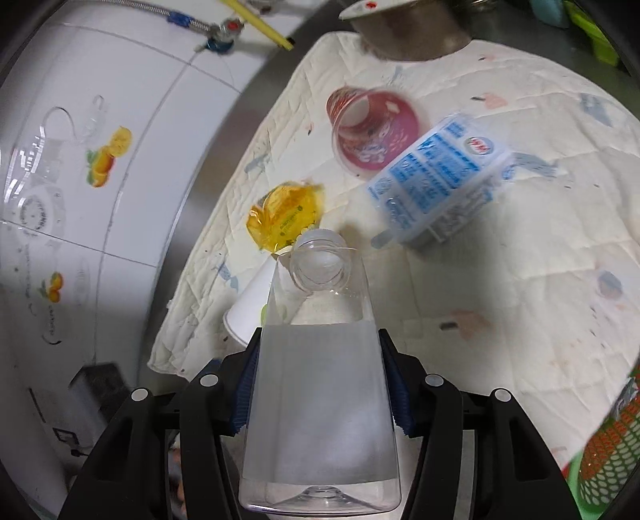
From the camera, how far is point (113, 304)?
328 millimetres

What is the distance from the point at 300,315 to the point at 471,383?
0.13 m

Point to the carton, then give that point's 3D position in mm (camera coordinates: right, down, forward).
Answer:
(435, 176), at (79, -65, 145)

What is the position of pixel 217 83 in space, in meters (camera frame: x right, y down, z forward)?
(-0.160, -0.295, 0.277)

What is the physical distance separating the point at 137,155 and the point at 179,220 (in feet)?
0.43

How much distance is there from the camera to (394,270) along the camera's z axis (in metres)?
0.20

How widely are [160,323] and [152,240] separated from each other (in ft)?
0.50

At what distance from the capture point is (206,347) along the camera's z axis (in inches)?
15.21

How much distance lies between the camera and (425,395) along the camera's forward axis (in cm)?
6.9

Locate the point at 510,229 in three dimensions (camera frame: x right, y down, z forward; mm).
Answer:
(138, -31, 137)

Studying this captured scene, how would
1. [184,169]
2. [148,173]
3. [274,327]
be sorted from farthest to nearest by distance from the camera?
[184,169] → [148,173] → [274,327]

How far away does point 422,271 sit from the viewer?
0.597 ft

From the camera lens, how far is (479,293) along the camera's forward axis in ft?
0.48

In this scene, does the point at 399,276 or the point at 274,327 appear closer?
the point at 274,327

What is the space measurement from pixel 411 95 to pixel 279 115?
0.21 meters

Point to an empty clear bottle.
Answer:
[320, 400]

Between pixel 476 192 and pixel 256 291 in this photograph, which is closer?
pixel 476 192

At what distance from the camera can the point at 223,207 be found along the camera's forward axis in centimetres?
36.1

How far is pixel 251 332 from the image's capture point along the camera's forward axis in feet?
0.72
